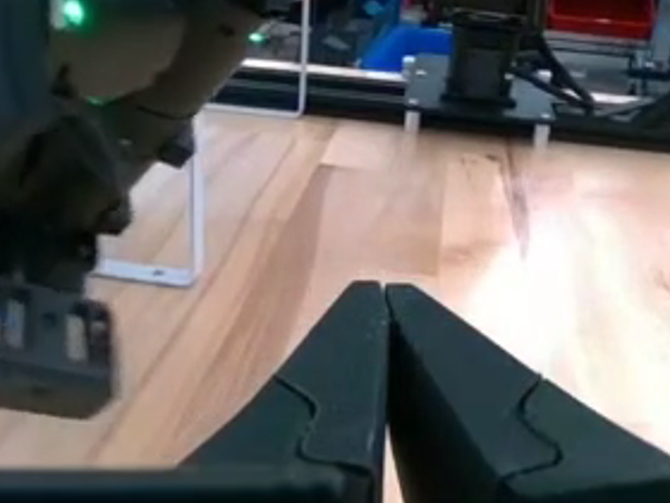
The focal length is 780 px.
[INFO] pixel (15, 346) z distance from camera (centimetres): 23.2
[INFO] closer one (pixel (209, 1), pixel (180, 403)): pixel (209, 1)
[INFO] pixel (331, 188) observed depth (centimetres): 52.8
